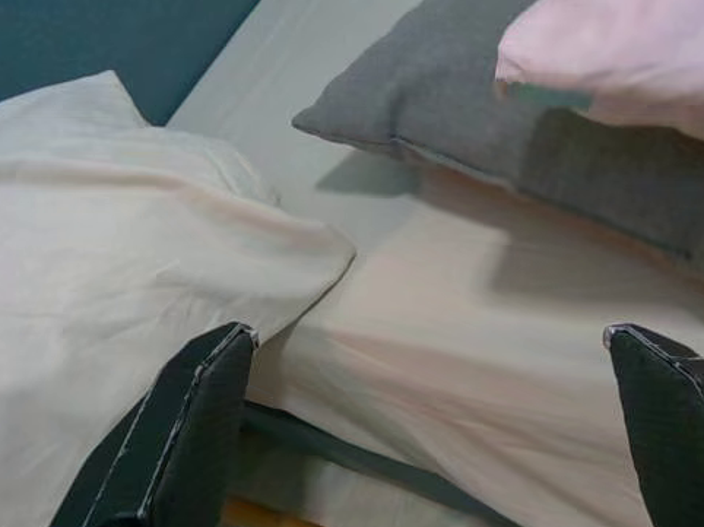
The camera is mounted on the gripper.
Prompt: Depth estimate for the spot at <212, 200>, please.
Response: approximately 408 millimetres

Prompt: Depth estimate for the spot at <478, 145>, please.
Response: approximately 348 millimetres

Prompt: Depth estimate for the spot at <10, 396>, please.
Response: approximately 336 millimetres

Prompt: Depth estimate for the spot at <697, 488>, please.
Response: approximately 79 millimetres

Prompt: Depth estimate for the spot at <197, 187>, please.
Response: approximately 407 millimetres

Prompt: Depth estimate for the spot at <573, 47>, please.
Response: approximately 223 millimetres

